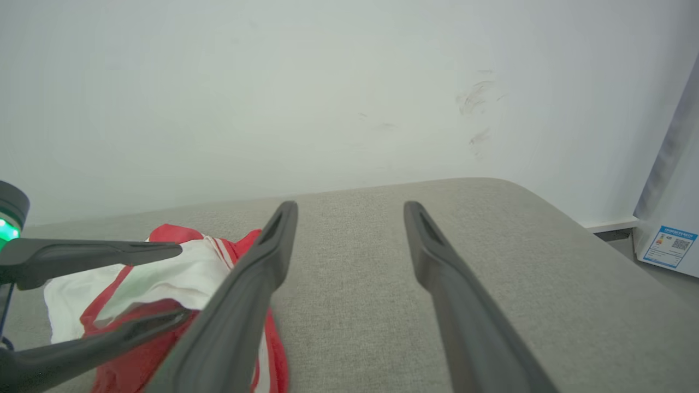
Camera distance of the wall at pixel (328, 81)? Use a full sentence. From where the picture was taken, the wall at pixel (328, 81) is about 544 mm away.
